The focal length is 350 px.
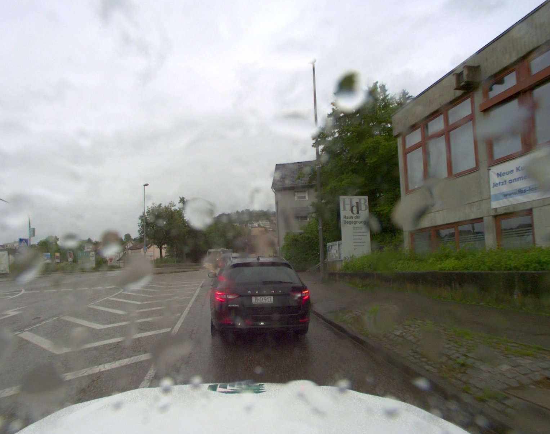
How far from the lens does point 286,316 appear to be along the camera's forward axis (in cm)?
521

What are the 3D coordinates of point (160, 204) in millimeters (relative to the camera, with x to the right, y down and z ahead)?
(-14920, -1586, 43285)

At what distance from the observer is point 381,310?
273 inches

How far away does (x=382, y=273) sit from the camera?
12.0 m

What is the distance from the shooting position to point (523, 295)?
7.47 m

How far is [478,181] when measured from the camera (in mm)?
11772

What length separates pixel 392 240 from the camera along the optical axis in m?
17.0

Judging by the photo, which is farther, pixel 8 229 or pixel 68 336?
pixel 8 229

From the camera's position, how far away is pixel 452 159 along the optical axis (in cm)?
1295

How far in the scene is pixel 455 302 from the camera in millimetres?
8417

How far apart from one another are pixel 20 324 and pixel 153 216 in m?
37.8

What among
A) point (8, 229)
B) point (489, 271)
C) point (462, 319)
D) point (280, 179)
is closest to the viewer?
point (462, 319)

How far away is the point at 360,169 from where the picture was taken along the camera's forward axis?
62.6 feet

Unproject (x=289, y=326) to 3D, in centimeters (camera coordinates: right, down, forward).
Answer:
(19, 165, 522)

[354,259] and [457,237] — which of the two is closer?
[457,237]

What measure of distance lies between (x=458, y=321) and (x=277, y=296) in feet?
10.8

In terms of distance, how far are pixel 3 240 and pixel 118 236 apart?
38.0 feet

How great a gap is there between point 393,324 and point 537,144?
7141mm

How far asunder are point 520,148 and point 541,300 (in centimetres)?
521

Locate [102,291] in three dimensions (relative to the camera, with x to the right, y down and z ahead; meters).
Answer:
(-7.25, 3.05, 13.51)

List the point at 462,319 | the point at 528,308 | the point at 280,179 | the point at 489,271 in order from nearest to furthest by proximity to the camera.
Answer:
the point at 462,319
the point at 528,308
the point at 489,271
the point at 280,179

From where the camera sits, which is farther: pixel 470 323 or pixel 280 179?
pixel 280 179

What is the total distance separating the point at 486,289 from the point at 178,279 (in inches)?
633
